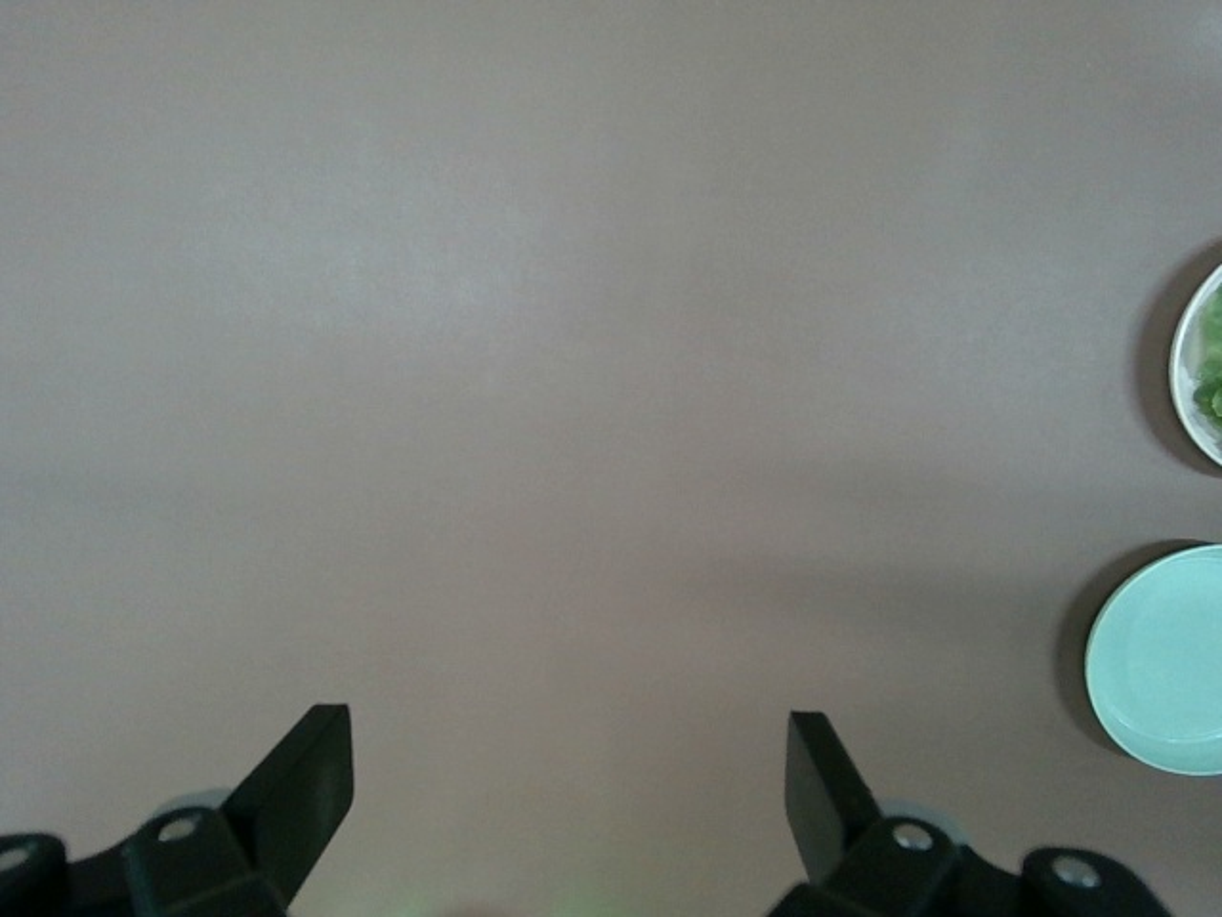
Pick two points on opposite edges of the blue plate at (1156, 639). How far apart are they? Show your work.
Physical size ≈ 17.1 cm
Opposite edges: (1154, 564), (1154, 765)
Apparent size = 765 - 564 = 201 px
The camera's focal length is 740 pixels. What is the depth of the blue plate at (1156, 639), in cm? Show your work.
Distance = focal length × physical size / apparent size = 740 × 17.1 / 201 = 63.0 cm
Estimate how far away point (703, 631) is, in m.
0.632
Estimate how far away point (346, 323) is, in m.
0.602
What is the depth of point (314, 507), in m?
0.627
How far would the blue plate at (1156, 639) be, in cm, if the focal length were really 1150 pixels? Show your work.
Distance = focal length × physical size / apparent size = 1150 × 17.1 / 201 = 97.8 cm
